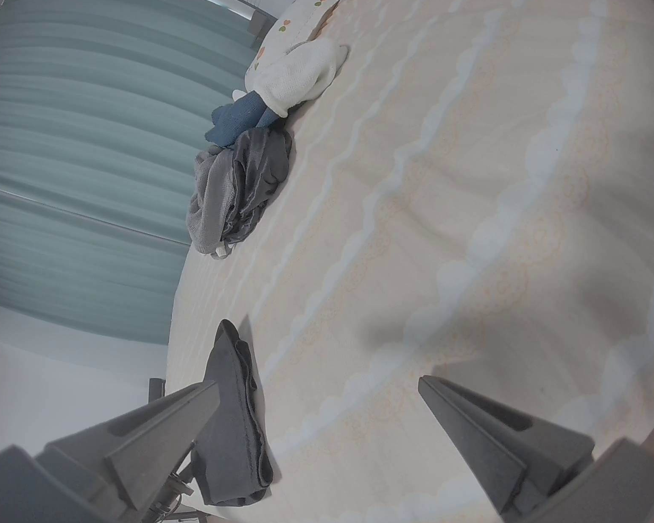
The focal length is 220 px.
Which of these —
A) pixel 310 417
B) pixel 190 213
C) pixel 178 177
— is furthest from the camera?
pixel 178 177

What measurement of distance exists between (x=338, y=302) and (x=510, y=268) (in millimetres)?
109

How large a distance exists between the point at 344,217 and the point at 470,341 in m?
0.127

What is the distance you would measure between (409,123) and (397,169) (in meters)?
0.041

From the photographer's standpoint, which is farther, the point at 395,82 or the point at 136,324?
the point at 136,324

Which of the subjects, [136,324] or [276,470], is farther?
[136,324]

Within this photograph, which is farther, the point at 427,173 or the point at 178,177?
the point at 178,177

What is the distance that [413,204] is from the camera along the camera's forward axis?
0.129 m

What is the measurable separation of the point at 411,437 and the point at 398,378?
3.2 centimetres

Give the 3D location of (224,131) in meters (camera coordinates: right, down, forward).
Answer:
(-0.177, -0.231, 0.333)

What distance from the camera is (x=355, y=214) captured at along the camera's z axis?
6.62 inches

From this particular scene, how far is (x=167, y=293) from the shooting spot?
6.210ft

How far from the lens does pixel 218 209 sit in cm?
34.0

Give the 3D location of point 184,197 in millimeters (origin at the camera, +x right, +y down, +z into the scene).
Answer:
(-1080, -499, 1455)

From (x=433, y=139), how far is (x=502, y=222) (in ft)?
0.243

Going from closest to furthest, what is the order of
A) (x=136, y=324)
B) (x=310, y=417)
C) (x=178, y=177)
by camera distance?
(x=310, y=417), (x=178, y=177), (x=136, y=324)

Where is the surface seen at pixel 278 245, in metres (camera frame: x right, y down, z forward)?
(-0.058, -0.019, 0.259)

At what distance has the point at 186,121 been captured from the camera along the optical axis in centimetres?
114.7

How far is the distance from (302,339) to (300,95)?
0.328 metres

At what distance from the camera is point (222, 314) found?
373 mm

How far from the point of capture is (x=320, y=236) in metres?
0.197

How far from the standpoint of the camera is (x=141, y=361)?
6.326ft

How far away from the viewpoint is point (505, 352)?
72 mm
